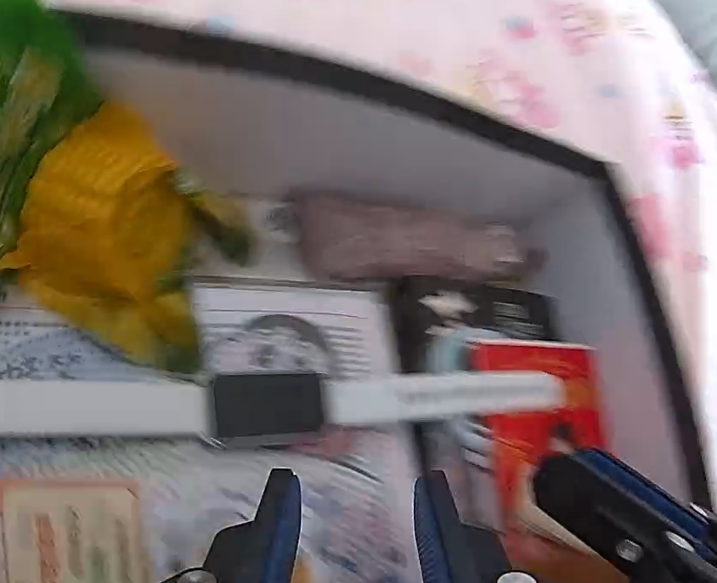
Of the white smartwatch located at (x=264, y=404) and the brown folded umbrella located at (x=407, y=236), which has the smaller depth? Looks like the white smartwatch.
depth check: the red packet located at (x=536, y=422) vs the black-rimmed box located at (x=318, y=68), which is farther The red packet is the more distant one.
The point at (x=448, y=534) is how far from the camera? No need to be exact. Estimated at 0.09 m.
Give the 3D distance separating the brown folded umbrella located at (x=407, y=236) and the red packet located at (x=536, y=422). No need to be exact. 0.10 m
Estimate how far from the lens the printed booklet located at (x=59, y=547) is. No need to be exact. Around 0.12 m.
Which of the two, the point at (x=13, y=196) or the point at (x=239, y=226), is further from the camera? The point at (x=239, y=226) is the farther one.
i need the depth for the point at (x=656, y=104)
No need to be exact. It's roughly 0.45 m from the lens.
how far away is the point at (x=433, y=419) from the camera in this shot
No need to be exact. Around 0.19 m.
